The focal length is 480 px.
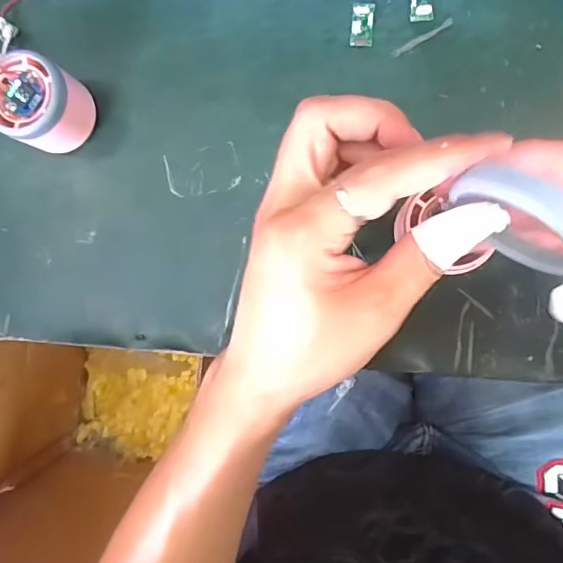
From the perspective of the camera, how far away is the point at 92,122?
1.142 ft

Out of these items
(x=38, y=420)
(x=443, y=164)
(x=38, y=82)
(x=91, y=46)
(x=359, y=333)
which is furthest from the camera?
(x=38, y=420)

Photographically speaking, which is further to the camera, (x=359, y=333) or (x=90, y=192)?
(x=90, y=192)

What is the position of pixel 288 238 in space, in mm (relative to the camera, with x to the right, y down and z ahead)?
(3, -17, 183)

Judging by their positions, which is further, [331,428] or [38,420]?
[38,420]

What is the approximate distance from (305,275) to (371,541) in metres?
0.253

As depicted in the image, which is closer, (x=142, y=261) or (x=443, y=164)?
(x=443, y=164)

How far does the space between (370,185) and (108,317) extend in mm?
247

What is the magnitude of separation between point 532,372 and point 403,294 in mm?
184

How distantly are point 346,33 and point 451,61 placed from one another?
7.6cm

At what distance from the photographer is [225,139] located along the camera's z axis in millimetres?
346

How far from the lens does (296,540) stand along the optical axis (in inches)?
14.15

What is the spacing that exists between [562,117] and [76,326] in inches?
14.50

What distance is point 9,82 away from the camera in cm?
31.0

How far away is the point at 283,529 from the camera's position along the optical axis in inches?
14.69

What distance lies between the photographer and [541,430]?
42.2 centimetres

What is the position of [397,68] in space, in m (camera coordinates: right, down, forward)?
(0.081, -0.149, 0.329)

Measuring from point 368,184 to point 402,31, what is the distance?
0.694ft

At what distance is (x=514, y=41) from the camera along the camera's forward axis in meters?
0.318

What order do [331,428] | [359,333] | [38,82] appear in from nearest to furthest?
[359,333]
[38,82]
[331,428]

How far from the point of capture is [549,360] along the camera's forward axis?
1.051 ft

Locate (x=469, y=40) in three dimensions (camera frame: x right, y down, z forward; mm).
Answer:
(129, -166, 322)

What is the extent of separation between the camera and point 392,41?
328 millimetres
